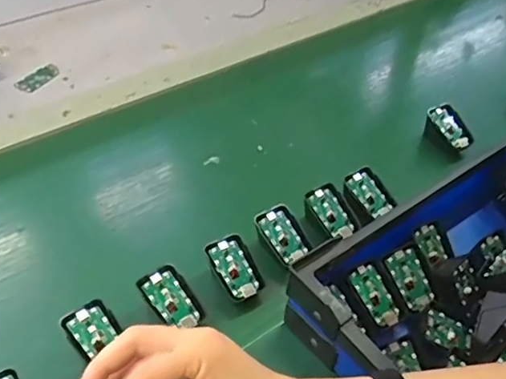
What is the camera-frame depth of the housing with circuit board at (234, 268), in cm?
54.2
